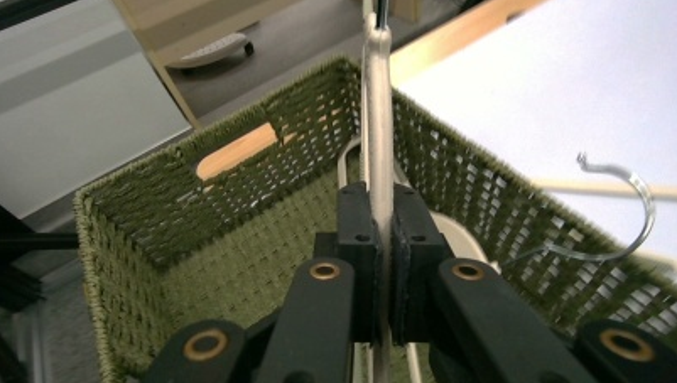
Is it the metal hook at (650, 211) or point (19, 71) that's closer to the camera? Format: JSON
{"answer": "metal hook at (650, 211)"}
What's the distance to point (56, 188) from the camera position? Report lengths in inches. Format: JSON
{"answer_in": 48.4}
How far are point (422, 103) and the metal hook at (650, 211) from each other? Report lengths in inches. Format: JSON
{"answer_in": 10.0}
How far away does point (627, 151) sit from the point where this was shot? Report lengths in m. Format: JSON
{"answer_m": 0.362}
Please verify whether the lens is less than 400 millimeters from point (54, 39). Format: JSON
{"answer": false}
